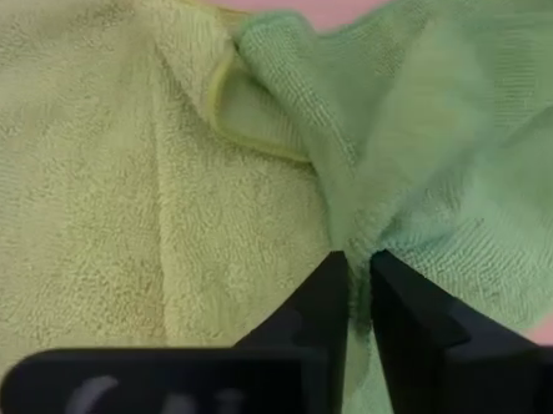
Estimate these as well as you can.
1. What's the along-axis gap between the gripper tips and the lime towel at (66,193)?
Approximately 6 centimetres
2. Is the lime towel at (66,193) left or right of the robot hand?
Left
